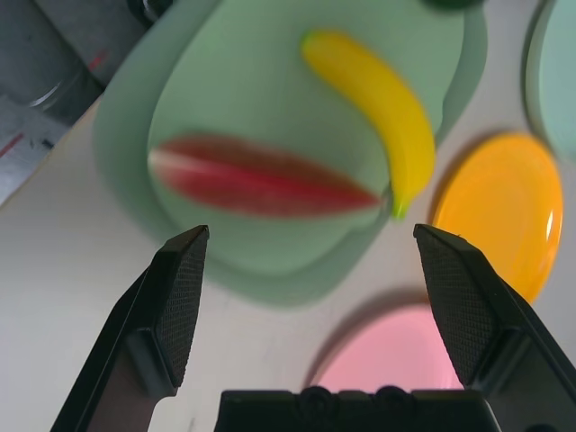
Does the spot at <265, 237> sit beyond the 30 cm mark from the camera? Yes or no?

No.

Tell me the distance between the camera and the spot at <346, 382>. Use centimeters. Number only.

29

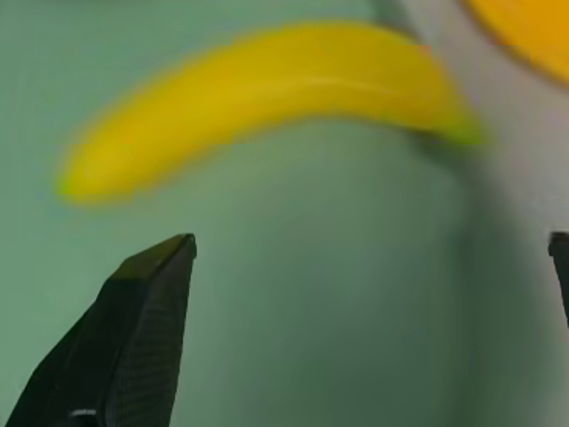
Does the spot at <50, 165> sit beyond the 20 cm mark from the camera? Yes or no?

Yes.

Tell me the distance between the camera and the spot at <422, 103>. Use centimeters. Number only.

23

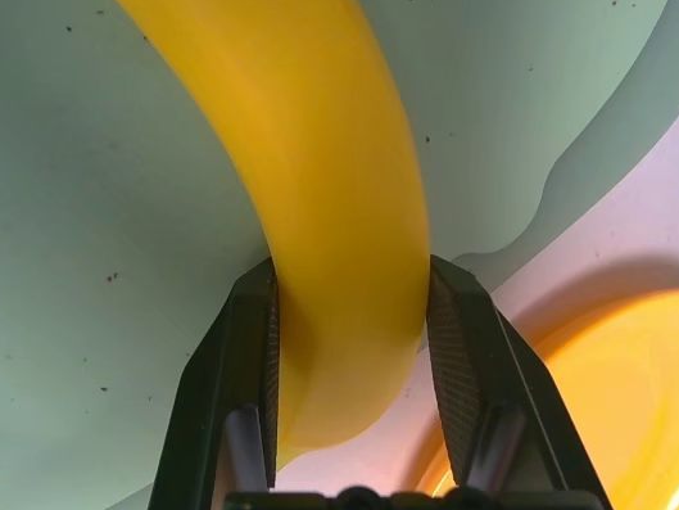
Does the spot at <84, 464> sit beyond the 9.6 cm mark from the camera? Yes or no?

Yes.

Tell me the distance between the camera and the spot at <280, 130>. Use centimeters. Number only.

10

